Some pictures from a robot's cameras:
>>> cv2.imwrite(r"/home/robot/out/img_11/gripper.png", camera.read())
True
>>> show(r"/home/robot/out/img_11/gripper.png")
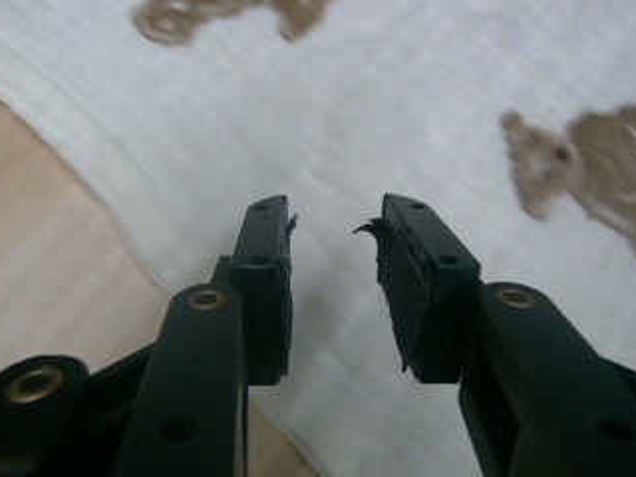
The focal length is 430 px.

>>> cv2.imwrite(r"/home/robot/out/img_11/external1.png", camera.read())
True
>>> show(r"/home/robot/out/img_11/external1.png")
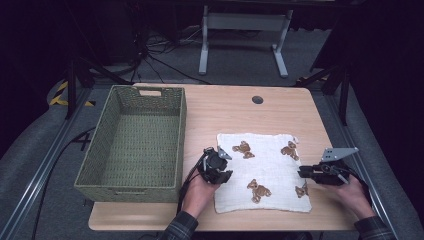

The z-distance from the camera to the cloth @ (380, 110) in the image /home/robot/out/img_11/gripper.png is 15.7 centimeters.
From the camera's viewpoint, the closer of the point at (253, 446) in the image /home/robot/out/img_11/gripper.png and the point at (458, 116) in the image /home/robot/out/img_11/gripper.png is the point at (253, 446) in the image /home/robot/out/img_11/gripper.png.
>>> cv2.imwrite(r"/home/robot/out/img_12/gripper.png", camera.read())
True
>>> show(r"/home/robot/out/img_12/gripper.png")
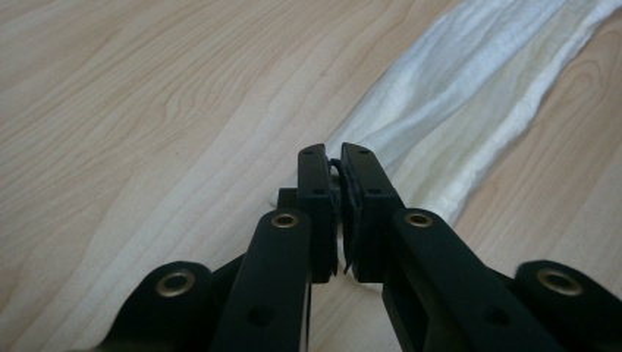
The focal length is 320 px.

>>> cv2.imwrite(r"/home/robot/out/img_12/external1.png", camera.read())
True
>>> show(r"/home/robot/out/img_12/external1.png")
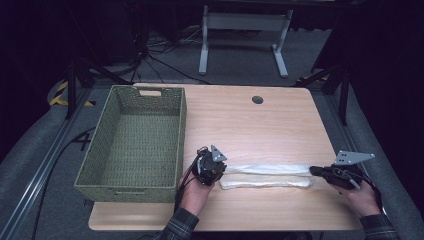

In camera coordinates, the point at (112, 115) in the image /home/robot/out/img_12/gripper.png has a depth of 17.8 centimeters.
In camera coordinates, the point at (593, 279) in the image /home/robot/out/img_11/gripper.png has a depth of 14.5 centimeters.
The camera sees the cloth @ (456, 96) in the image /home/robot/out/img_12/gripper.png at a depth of 18.8 centimeters.
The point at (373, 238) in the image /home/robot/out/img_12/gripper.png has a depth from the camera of 8.3 centimeters.
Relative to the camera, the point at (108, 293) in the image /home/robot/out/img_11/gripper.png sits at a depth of 12.4 centimeters.
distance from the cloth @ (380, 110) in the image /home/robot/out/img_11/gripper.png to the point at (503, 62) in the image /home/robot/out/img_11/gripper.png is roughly 5.7 centimeters
